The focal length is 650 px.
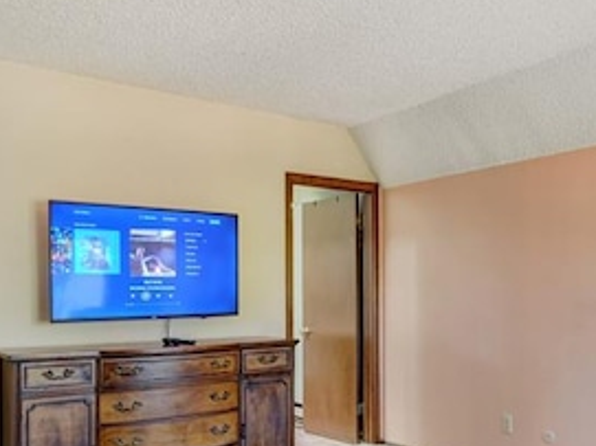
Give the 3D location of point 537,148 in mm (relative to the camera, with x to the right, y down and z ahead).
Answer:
(1472, -448, 3914)

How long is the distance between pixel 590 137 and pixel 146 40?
7.95 feet

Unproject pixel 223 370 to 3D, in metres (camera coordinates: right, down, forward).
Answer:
(-0.41, 0.83, 3.62)

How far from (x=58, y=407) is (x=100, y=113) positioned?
5.58 ft

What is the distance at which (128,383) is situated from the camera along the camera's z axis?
3.33 m

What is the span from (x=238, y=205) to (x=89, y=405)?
167 centimetres

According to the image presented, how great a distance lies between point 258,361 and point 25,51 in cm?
202

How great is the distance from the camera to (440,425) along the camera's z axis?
445 cm

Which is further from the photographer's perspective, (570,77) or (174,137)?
(174,137)

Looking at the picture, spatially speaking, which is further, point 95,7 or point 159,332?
point 159,332

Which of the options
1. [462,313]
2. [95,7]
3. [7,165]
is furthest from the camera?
[462,313]

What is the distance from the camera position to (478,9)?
286 centimetres

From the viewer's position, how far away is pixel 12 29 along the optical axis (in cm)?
330

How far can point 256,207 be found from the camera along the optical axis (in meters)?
4.47

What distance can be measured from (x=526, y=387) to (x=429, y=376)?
2.83ft

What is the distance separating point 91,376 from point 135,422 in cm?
33

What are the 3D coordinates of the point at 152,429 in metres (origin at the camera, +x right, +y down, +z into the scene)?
(-0.74, 1.08, 3.36)

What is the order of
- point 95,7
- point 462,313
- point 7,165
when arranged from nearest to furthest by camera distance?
1. point 95,7
2. point 7,165
3. point 462,313

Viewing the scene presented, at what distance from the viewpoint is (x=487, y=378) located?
412cm

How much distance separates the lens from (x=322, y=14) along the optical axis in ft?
9.83

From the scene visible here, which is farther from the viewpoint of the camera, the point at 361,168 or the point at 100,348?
the point at 361,168

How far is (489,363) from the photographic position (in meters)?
4.12

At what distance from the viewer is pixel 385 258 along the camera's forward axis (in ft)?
16.7
